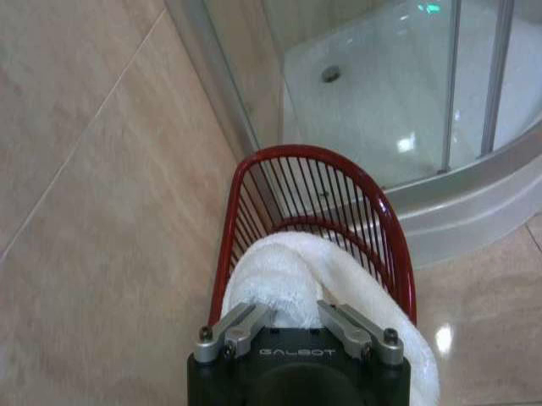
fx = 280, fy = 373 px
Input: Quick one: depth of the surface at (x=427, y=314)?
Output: About 625 mm.
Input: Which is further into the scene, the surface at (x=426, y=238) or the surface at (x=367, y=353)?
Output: The surface at (x=426, y=238).
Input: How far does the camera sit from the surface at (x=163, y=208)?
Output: About 315 mm.
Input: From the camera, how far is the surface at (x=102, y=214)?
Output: About 239 mm.
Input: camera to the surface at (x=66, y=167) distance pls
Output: About 215 mm.
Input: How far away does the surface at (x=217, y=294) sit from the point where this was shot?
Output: About 356 mm.
